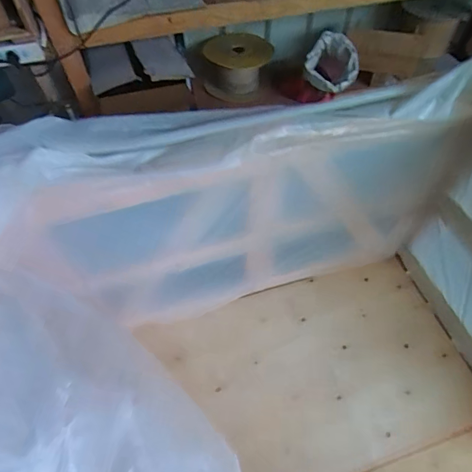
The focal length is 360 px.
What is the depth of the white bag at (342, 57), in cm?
134.1
